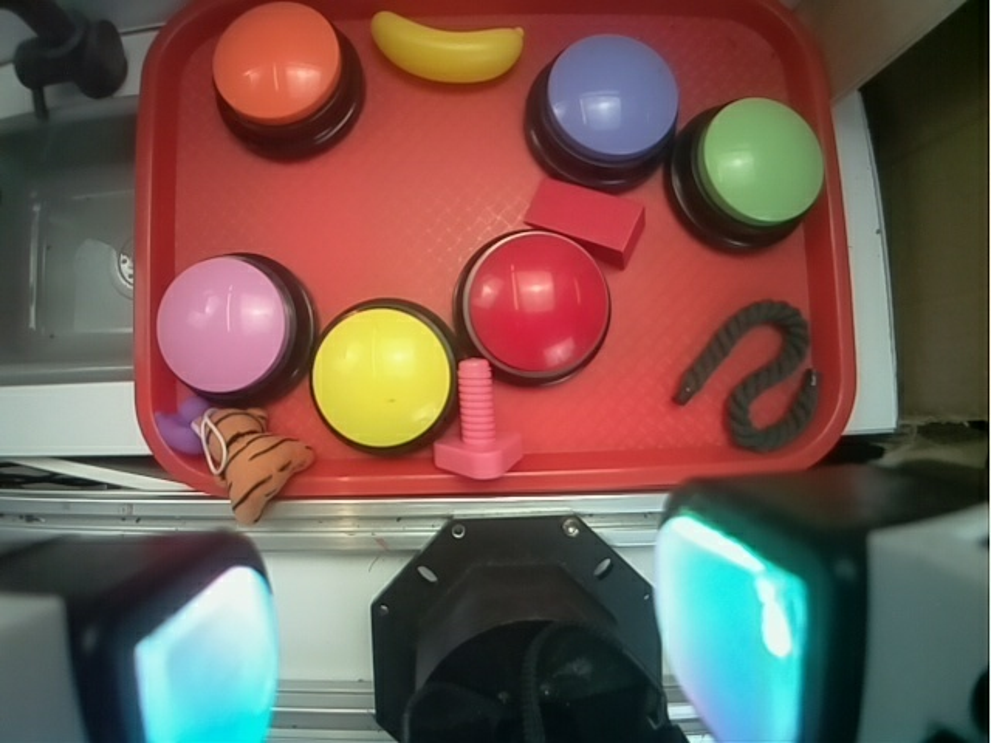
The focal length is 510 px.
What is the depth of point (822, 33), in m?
0.283
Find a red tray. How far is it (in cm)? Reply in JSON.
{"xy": [420, 186], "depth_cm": 29.3}
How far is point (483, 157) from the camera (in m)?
0.295
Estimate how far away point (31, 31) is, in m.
0.266
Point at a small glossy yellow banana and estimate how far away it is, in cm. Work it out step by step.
Location: (446, 47)
Endpoints: (374, 42), (516, 60)
Size in pixels = sqrt((516 - 374)**2 + (60 - 42)**2) = 143 px
Real size ~ 8.2 cm
Distance from the camera = focal length * real size / size in pixels = 510 * 8.2 / 143 = 29.2 cm
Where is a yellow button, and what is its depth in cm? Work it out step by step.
Location: (383, 373)
Endpoints: (384, 299), (384, 452)
Size in pixels = 452 - 299 = 153 px
Real size ~ 8.1 cm
Distance from the camera = focal length * real size / size in pixels = 510 * 8.1 / 153 = 27.0 cm
